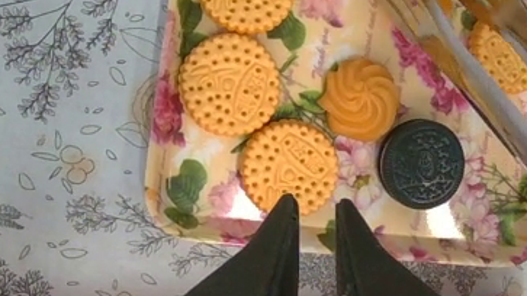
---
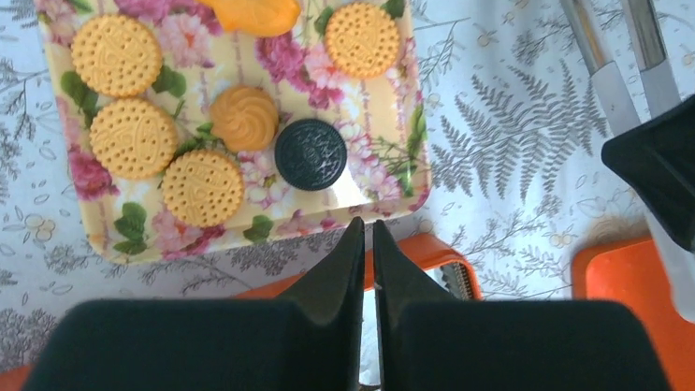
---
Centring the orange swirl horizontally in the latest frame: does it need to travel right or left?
right

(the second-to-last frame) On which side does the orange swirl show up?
right

